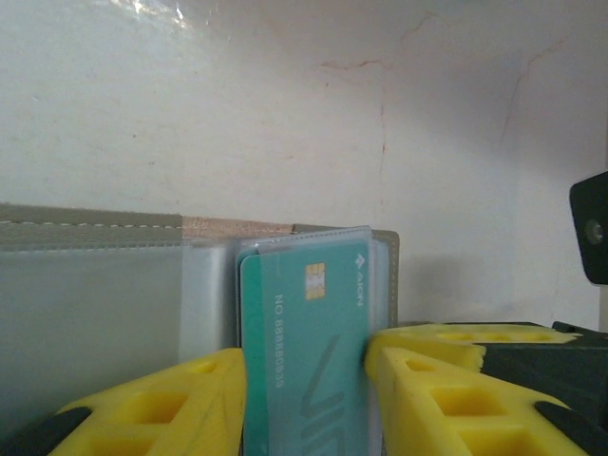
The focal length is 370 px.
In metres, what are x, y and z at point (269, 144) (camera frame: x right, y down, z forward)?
(-0.011, -0.027, 0.120)

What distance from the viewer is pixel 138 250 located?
0.289ft

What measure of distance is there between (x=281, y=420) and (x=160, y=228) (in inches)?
2.70

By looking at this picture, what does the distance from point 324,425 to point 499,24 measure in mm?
255

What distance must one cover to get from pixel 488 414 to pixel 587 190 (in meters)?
0.116

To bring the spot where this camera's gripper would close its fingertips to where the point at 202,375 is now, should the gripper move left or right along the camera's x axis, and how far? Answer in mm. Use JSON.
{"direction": "left", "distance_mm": 22}

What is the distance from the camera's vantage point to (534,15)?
0.278 m

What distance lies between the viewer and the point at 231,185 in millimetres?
112

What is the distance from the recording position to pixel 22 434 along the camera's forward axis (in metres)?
0.075

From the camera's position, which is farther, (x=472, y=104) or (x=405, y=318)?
(x=472, y=104)

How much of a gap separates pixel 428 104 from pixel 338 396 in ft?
0.458

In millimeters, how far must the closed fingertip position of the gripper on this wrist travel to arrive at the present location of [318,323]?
30

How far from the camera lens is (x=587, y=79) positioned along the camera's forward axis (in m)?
0.385

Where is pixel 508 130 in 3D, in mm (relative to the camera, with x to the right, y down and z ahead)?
(138, -65, 251)

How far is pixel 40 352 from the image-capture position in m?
0.075

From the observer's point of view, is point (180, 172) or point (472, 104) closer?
point (180, 172)

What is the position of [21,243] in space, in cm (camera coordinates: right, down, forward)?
(-5.8, 0.3, 7.6)

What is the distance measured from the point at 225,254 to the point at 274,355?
0.034 metres

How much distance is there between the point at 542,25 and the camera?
11.48 inches

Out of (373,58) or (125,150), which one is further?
(373,58)

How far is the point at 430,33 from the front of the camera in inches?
7.22

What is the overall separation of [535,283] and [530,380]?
0.752ft

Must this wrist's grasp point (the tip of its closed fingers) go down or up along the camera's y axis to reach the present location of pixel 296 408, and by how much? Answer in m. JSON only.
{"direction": "down", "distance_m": 0.022}

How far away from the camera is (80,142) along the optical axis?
0.085 meters

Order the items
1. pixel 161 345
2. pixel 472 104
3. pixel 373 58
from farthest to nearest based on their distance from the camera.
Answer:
pixel 472 104 → pixel 373 58 → pixel 161 345

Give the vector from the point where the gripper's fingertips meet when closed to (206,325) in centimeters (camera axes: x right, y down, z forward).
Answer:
(-2.7, -0.9, 0.4)

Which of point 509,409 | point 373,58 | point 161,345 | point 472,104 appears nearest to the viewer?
point 509,409
